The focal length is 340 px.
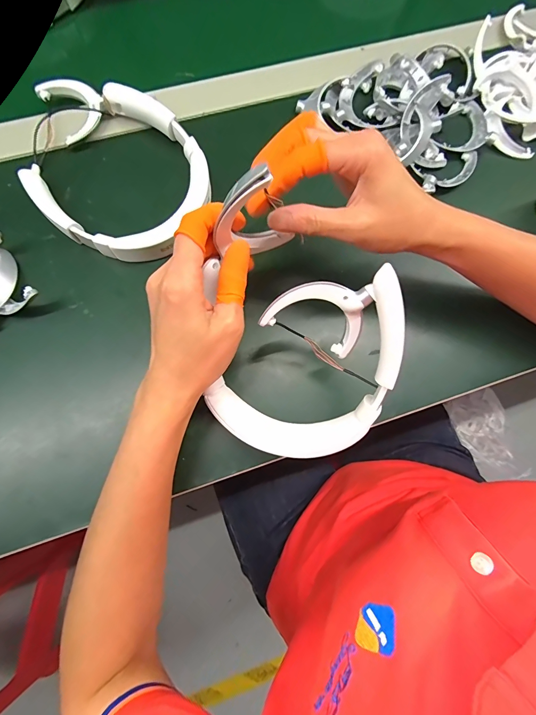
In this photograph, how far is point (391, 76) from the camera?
35.5 cm

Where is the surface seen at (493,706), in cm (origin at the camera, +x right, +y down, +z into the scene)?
(8.3, 12.9, 12.4)

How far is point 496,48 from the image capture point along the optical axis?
15.02 inches

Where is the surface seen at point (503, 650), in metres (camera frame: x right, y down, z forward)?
(0.110, 0.137, 0.157)

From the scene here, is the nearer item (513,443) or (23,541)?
(23,541)

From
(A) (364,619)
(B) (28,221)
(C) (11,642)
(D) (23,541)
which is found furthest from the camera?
(C) (11,642)

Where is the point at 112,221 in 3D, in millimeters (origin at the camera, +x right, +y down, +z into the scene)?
(-150, -132, 325)

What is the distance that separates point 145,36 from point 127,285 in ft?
1.107

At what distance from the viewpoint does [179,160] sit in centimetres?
33.3

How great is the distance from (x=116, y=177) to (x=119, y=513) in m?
0.306

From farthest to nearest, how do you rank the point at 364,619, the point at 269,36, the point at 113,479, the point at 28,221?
the point at 269,36 > the point at 28,221 > the point at 113,479 > the point at 364,619

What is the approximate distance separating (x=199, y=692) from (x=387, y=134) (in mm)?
1220

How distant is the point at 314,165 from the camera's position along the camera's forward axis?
0.199 metres

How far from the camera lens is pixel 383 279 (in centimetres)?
20.9

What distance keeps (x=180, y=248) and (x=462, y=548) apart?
0.827ft

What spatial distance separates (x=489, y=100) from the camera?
13.99 inches

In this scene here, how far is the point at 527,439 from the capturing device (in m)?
1.086

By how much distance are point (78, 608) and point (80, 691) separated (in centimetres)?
4.7

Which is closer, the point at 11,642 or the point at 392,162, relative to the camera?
the point at 392,162

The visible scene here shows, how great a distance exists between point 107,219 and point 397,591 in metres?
0.378

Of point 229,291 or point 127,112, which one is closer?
point 229,291

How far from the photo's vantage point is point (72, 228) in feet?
0.958

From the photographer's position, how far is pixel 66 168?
0.326 metres
